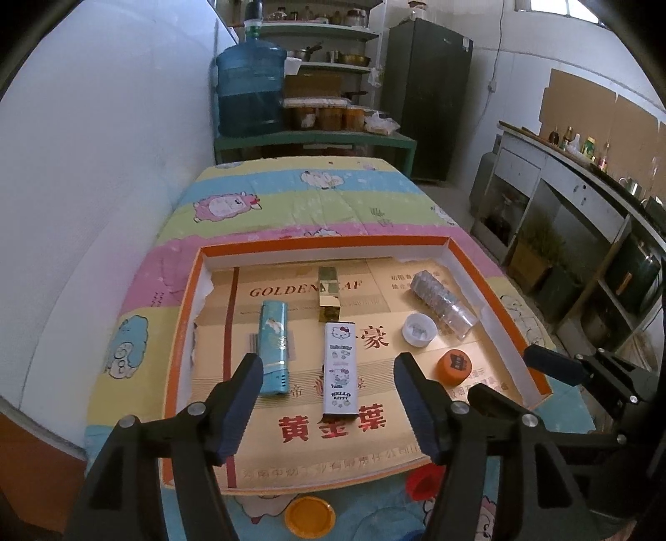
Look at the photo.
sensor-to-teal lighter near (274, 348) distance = 7.3 inches
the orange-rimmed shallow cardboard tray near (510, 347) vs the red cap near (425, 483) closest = The red cap
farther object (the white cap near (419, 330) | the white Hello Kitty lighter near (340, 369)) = The white cap
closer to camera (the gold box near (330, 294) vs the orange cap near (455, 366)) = The orange cap
